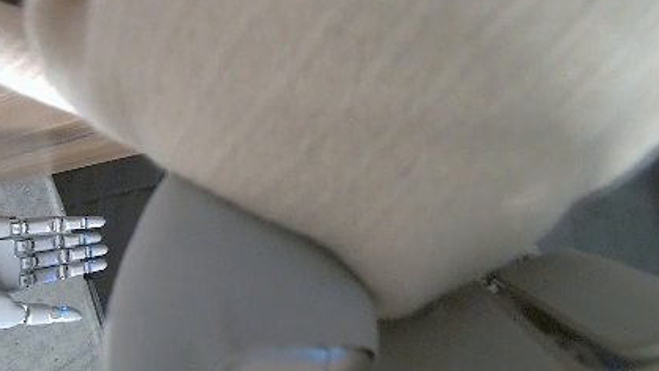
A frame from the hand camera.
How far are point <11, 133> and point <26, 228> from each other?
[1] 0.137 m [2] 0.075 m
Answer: 1
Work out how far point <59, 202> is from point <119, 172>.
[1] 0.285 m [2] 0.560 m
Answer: 1
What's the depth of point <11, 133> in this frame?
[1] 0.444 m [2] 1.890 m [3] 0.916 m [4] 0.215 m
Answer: 1
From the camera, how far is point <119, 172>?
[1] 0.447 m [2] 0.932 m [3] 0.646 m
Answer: 2
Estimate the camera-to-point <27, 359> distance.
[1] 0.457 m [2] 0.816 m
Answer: 2
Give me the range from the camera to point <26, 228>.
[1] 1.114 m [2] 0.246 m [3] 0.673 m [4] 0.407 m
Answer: 4
